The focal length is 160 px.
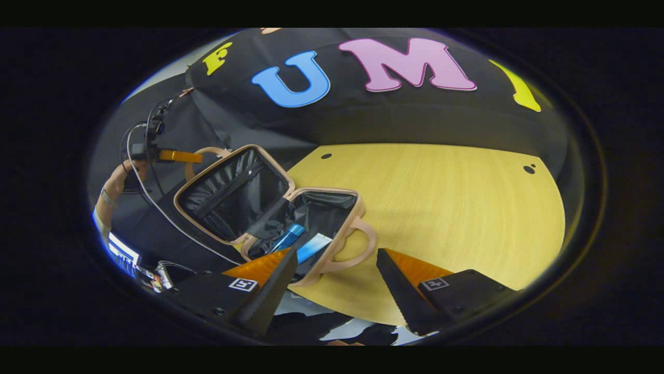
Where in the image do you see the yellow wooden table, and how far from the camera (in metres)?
(441, 197), 0.343 metres

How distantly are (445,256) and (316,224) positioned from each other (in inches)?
13.38

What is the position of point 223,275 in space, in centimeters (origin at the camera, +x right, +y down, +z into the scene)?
(-7.2, 5.7, 7.0)

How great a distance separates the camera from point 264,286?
0.075 meters

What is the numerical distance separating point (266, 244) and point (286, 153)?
0.577 meters

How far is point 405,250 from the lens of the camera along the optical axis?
0.951 ft

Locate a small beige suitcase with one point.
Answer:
(350, 209)

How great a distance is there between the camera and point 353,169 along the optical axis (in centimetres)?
58.1

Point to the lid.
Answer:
(233, 195)

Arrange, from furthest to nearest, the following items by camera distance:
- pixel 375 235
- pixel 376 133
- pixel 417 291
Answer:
pixel 376 133 → pixel 375 235 → pixel 417 291

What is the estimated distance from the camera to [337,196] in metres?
0.422

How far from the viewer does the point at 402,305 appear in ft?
0.232

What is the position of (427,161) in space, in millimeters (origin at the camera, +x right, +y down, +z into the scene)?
(334, -151, 462)

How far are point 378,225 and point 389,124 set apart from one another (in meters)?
0.463

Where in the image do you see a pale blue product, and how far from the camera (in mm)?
(314, 246), 355 mm

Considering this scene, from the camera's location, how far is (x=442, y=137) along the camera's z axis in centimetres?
44.9

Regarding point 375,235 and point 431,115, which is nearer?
point 375,235

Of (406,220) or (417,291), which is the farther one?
(406,220)

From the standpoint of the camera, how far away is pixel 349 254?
1.105 feet

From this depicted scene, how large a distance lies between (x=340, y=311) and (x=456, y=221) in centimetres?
34.3

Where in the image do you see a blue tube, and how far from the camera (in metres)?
(290, 236), 0.401 metres

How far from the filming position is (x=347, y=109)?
53.7 centimetres
